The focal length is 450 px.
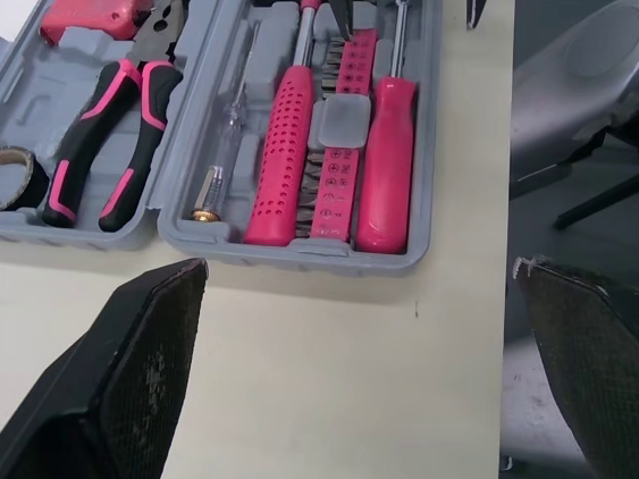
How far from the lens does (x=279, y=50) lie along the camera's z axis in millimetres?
238

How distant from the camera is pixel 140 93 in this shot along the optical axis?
0.25 m

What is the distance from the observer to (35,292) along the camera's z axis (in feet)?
0.71

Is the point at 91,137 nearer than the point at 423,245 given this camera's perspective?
No

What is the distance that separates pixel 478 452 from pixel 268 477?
0.08 metres

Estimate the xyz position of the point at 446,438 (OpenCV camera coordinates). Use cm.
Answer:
(4.8, 7.6, 17.0)

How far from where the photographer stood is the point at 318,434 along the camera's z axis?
6.95 inches

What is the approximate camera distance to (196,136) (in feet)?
0.70

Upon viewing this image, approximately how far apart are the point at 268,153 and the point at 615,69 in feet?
0.87

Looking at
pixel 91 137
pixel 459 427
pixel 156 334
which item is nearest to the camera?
pixel 156 334

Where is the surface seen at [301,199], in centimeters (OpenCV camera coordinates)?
(-0.8, -1.9, 20.9)

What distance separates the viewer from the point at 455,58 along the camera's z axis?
0.806 feet

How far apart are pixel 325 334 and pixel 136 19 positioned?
22.0cm

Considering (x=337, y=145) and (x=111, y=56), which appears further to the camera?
(x=111, y=56)

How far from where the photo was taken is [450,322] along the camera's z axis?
187 mm

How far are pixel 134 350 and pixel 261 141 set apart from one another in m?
0.17

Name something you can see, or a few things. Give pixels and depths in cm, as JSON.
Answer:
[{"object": "bit holder", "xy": [341, 153], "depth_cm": 20.7}, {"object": "tester pen", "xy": [227, 137], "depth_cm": 22.3}, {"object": "pink screwdriver", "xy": [385, 149], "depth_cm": 20.1}, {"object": "hammer", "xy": [283, 149], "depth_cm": 21.1}]

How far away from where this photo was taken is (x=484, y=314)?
7.34 inches
